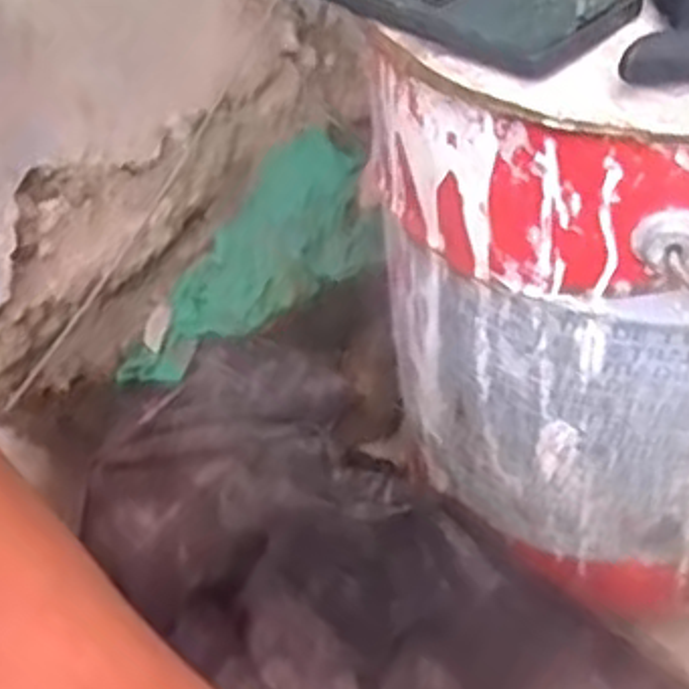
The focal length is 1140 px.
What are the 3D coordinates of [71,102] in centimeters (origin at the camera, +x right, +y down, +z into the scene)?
(-20.5, -18.3, 87.1)

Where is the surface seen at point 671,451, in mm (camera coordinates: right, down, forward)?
(159, 52, 548)

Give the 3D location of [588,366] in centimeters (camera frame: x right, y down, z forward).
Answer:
(11.2, 1.0, 51.7)

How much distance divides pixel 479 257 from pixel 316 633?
0.24 meters

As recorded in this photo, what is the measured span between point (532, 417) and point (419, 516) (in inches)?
5.93

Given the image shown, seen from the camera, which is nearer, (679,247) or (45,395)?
(679,247)

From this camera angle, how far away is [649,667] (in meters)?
0.62

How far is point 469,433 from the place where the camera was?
0.60m

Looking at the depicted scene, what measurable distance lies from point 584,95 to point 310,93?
0.58m

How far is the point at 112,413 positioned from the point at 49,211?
159mm

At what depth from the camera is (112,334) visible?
0.88 m

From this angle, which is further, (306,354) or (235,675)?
(306,354)

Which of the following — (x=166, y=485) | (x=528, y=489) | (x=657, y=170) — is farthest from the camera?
(x=166, y=485)

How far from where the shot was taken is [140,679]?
0.26 metres

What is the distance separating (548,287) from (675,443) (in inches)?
4.41

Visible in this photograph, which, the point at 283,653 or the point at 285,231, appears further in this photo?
the point at 285,231

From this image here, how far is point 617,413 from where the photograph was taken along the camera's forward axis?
0.53 m

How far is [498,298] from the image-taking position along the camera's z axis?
1.697ft

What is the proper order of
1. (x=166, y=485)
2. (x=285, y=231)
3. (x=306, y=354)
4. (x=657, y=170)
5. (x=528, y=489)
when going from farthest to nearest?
(x=285, y=231), (x=306, y=354), (x=166, y=485), (x=528, y=489), (x=657, y=170)

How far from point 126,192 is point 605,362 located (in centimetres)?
48.1

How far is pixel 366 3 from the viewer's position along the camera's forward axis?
0.49 m

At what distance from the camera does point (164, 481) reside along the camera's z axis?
2.435 ft

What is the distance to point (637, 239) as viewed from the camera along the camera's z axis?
0.45 meters
